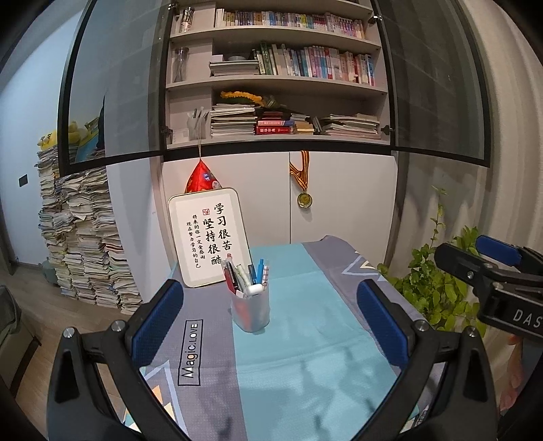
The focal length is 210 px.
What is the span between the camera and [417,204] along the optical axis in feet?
2.736

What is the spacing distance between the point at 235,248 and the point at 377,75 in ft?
3.504

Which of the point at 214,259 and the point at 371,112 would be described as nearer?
the point at 214,259

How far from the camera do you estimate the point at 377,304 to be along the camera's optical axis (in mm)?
84

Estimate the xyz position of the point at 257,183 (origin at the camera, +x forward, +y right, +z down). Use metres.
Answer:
(0.807, -0.061, -0.150)

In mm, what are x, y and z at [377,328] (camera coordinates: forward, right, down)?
(80, 50, 51)

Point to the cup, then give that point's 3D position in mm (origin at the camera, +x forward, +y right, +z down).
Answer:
(250, 310), at (340, -39, 156)

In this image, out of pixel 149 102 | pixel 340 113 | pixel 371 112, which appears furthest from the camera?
pixel 340 113

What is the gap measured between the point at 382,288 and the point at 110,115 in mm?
1109

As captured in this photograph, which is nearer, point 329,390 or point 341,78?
point 329,390

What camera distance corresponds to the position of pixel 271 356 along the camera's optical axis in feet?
1.001

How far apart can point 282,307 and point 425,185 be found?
2.757 ft

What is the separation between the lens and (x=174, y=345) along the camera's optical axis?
0.312 metres

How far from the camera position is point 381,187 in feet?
2.868

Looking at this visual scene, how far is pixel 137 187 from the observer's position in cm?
68.5

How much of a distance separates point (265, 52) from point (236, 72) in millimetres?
214

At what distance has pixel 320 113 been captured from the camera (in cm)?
98.8

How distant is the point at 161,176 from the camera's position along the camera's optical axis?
0.744 m
